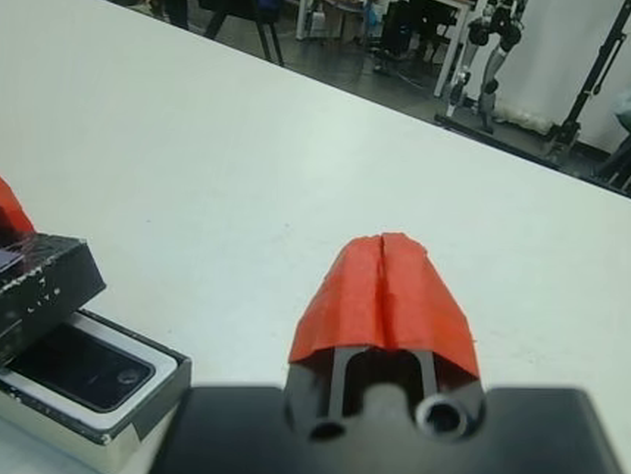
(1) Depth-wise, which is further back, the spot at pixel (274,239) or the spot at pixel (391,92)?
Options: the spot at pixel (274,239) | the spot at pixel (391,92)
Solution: the spot at pixel (391,92)
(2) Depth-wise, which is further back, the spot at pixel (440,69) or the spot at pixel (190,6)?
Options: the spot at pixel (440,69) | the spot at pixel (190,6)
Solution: the spot at pixel (440,69)
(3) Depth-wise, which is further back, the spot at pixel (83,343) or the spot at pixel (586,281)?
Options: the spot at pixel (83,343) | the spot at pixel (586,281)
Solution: the spot at pixel (586,281)
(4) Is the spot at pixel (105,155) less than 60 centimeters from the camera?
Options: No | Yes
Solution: Yes
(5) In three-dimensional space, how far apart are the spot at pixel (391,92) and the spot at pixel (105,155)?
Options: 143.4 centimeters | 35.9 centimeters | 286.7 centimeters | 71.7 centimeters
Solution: 286.7 centimeters
